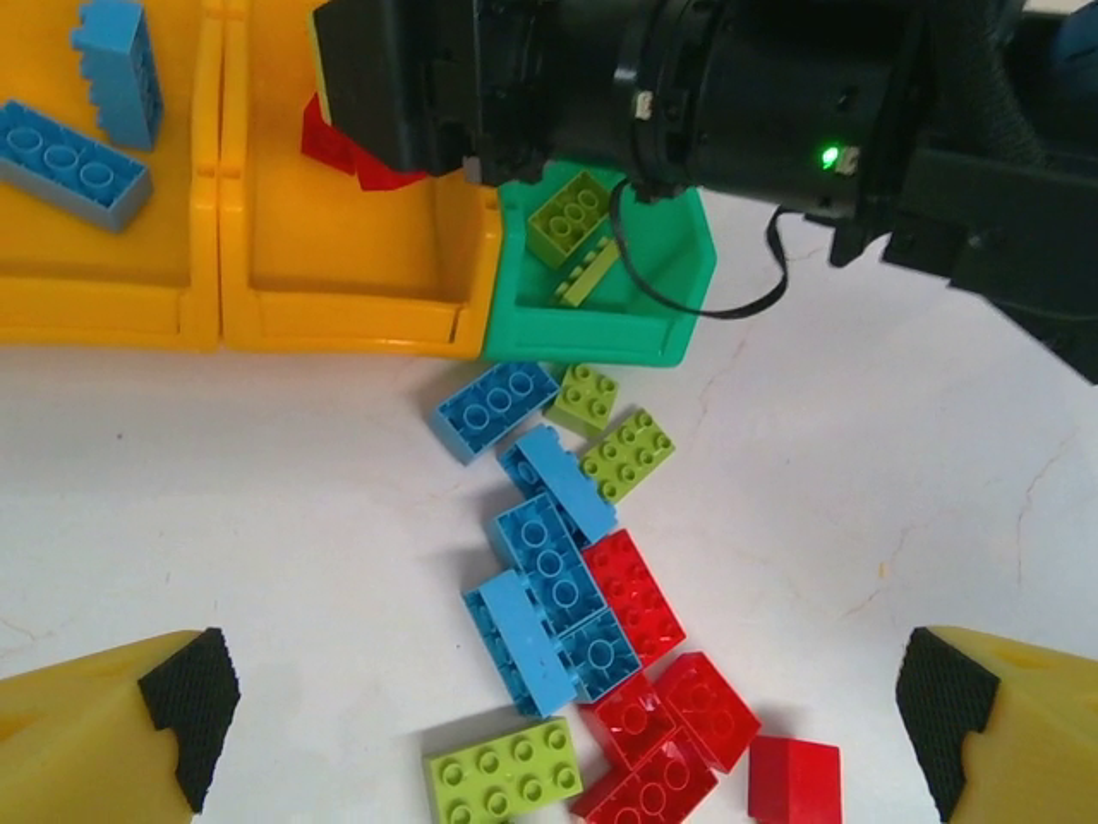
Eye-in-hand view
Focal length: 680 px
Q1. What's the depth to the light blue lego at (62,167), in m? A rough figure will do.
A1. roughly 0.31 metres

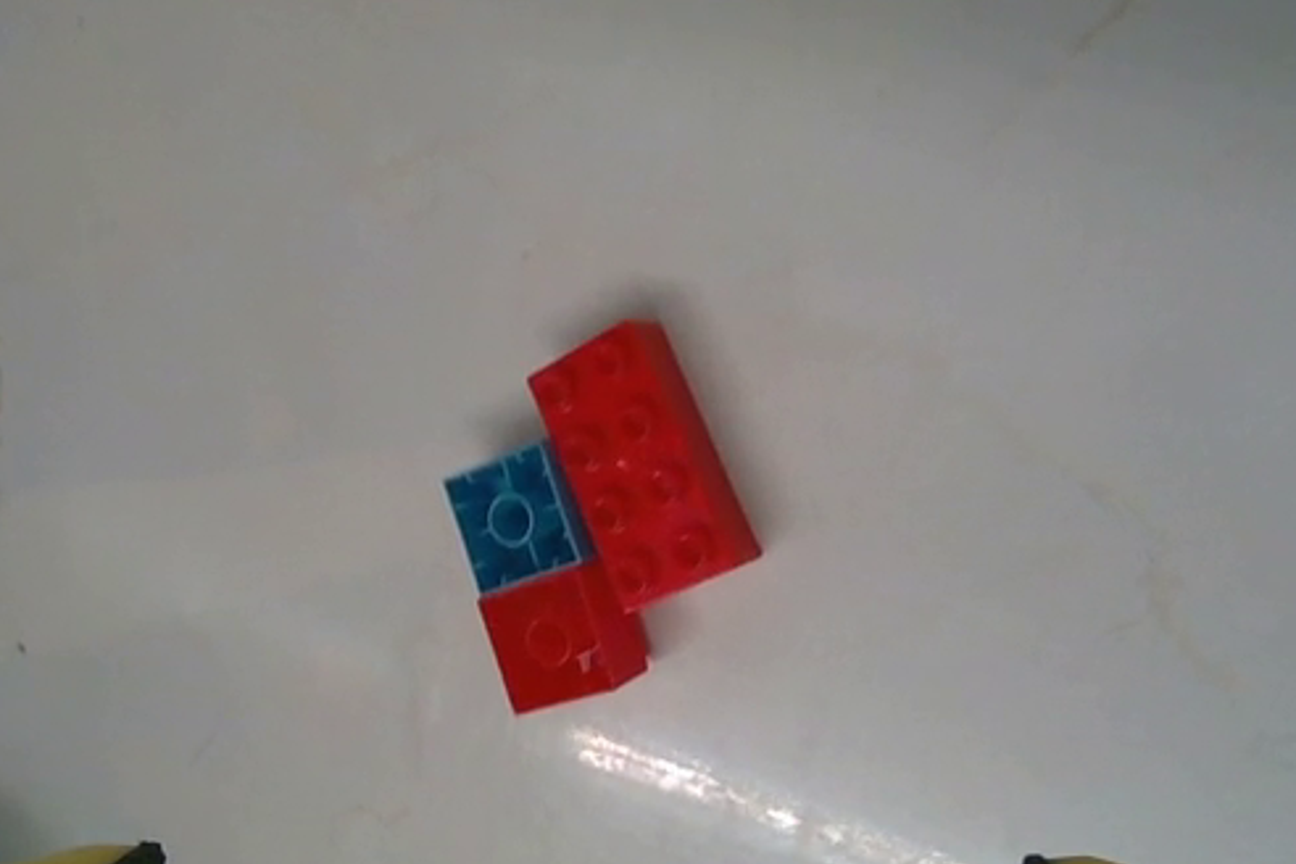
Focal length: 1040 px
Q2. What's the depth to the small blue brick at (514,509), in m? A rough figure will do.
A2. roughly 0.26 metres

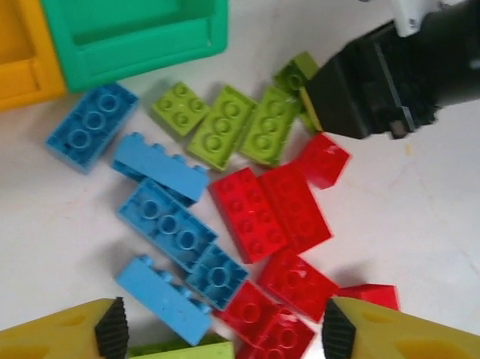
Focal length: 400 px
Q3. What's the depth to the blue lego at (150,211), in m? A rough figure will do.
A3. roughly 0.26 metres

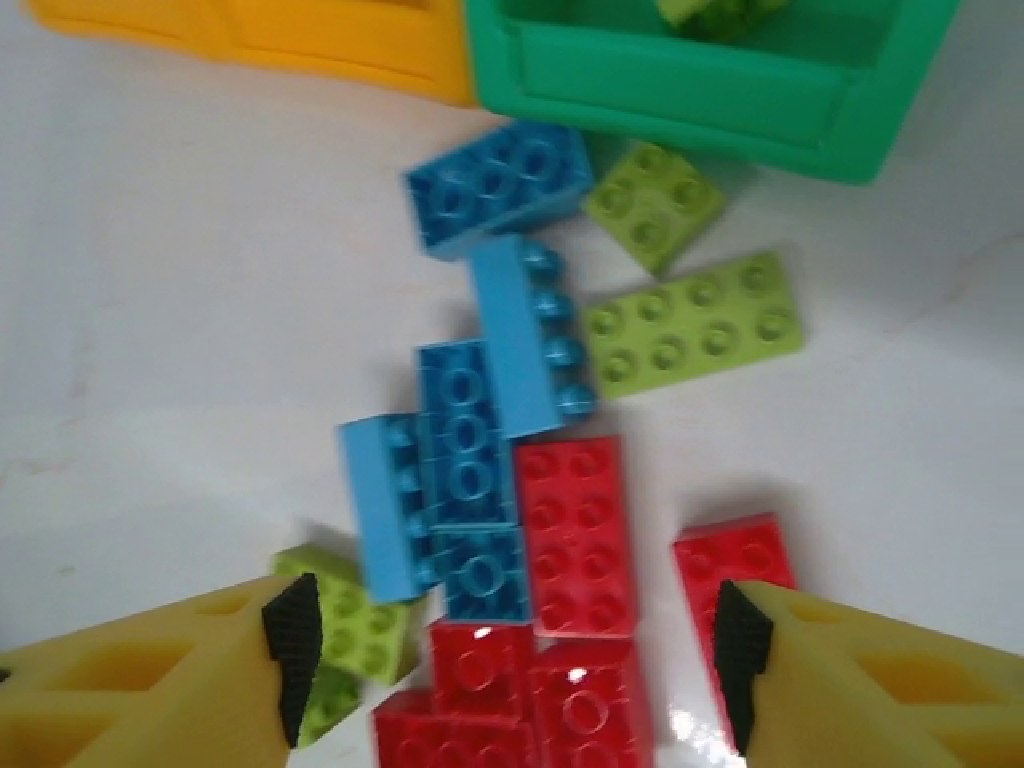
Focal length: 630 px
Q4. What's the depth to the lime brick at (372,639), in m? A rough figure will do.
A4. roughly 0.23 metres

